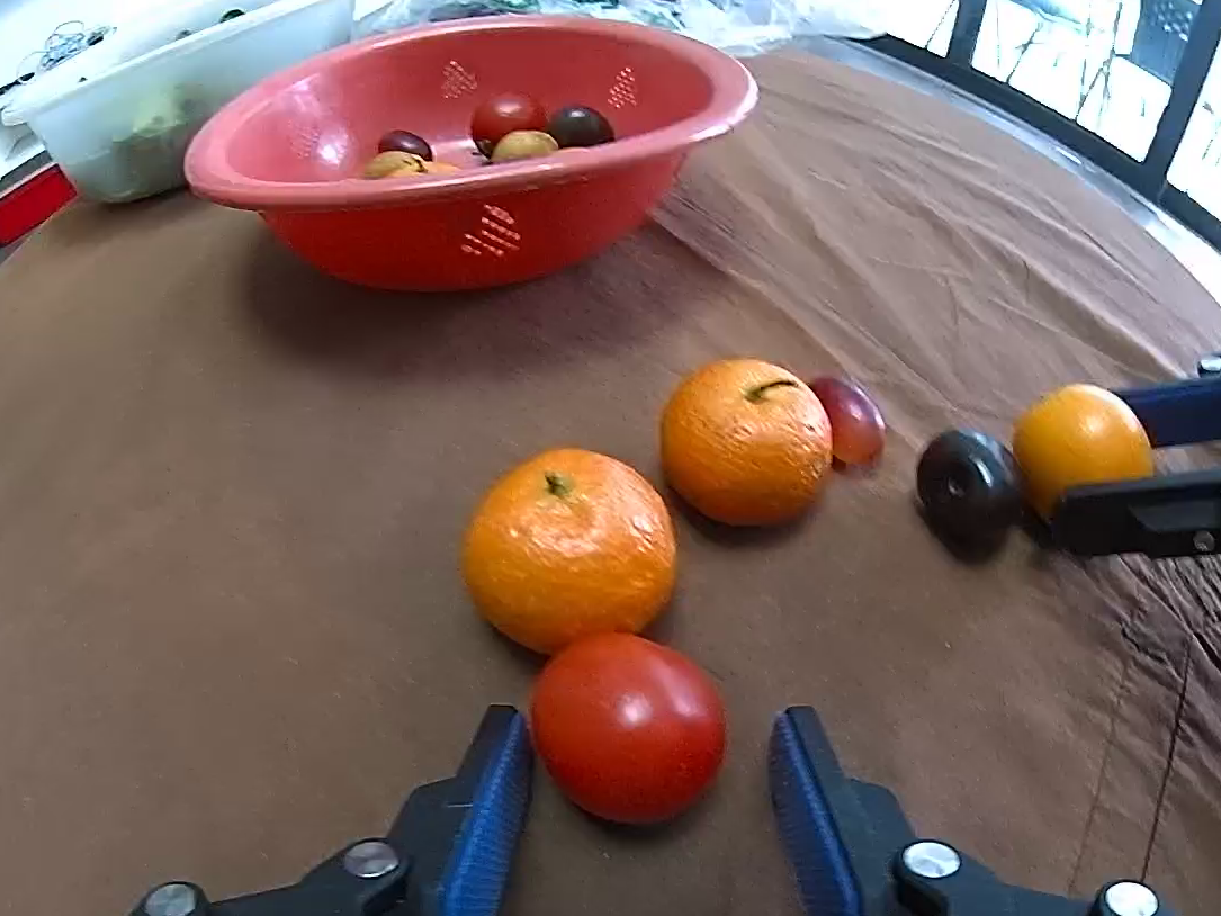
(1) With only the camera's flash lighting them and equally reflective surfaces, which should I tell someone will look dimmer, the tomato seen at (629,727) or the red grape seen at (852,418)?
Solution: The red grape
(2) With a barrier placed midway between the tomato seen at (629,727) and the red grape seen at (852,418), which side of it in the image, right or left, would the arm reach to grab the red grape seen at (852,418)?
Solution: Right
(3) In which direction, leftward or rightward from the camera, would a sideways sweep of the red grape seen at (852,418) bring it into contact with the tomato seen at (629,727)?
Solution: Leftward
